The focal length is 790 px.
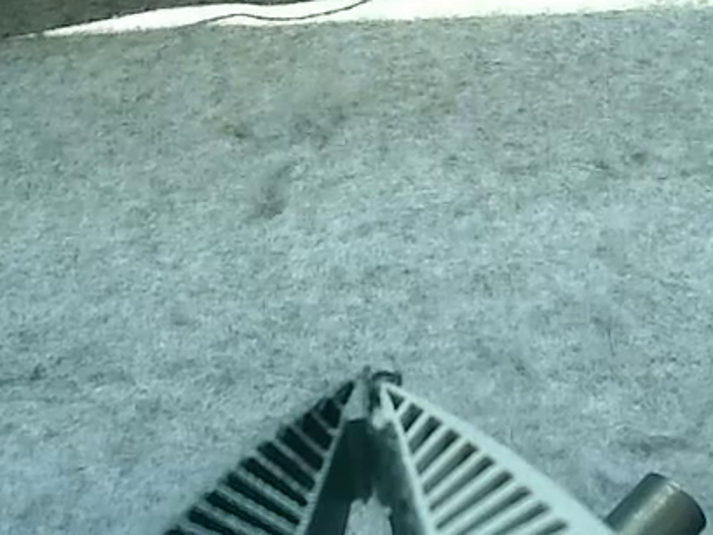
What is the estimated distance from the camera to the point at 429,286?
252 mm

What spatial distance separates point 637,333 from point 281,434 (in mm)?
147

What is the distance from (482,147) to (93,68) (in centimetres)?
18.4

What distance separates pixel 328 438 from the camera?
0.388 ft

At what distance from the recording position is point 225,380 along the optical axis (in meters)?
0.243

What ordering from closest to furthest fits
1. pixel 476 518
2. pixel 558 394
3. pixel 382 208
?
pixel 476 518 < pixel 558 394 < pixel 382 208

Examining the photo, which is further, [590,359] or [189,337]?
[189,337]

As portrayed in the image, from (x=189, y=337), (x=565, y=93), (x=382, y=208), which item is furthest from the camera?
(x=565, y=93)

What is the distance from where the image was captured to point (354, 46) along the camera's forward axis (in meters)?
0.341

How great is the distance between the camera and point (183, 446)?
230 millimetres

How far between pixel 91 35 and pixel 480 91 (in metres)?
0.189

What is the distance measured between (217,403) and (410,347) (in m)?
0.060

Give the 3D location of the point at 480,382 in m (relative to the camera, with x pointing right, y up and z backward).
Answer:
(0.036, -0.034, -0.227)

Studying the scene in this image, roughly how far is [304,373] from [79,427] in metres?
0.068

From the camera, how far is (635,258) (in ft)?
0.805

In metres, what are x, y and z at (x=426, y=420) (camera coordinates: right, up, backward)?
(0.010, -0.023, -0.117)

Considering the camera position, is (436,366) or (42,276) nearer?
(436,366)

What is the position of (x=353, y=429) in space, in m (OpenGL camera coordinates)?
(-0.001, -0.025, -0.123)

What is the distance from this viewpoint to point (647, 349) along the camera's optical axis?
22.5cm

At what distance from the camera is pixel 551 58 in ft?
1.037

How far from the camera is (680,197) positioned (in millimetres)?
258

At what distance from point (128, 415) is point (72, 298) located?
55 mm

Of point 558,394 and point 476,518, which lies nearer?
point 476,518
